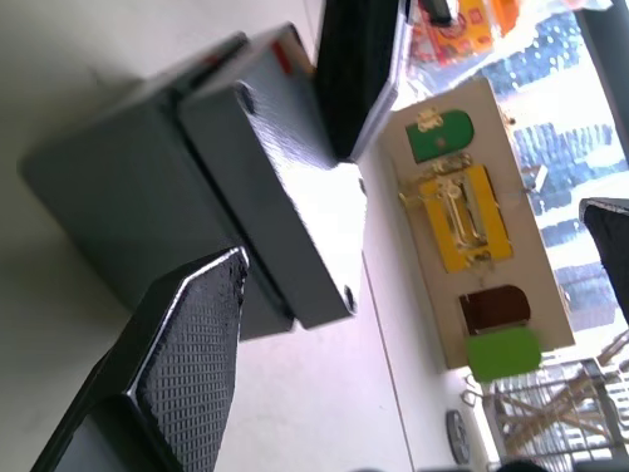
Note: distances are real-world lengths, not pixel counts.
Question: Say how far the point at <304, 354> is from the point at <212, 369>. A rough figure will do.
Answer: About 142 mm.

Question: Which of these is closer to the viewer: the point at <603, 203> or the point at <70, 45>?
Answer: The point at <603, 203>.

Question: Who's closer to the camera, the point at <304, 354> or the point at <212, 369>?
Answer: The point at <212, 369>.

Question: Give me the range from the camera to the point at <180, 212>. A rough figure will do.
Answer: About 117 mm.

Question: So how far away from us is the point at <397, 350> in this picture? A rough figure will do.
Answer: About 365 mm.

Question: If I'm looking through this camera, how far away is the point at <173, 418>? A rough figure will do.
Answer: About 69 mm.

